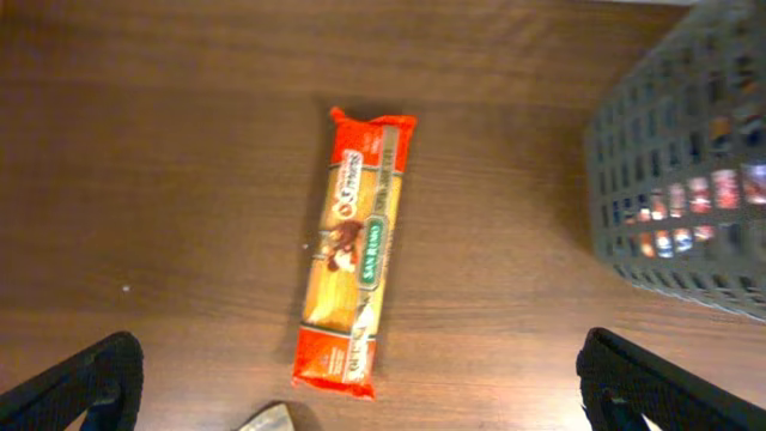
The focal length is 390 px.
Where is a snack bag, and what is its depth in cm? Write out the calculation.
Location: (350, 263)
Opposite edges: (330, 389), (372, 120)
Size in pixels = √((372 - 330)² + (389 - 120)²) = 272 px
Real size ≈ 29.4 cm
Distance from the camera = focal length · real size / size in pixels = 390 · 29.4 / 272 = 42.2 cm
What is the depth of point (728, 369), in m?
0.45
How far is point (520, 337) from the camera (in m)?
0.45
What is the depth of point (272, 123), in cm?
46.9
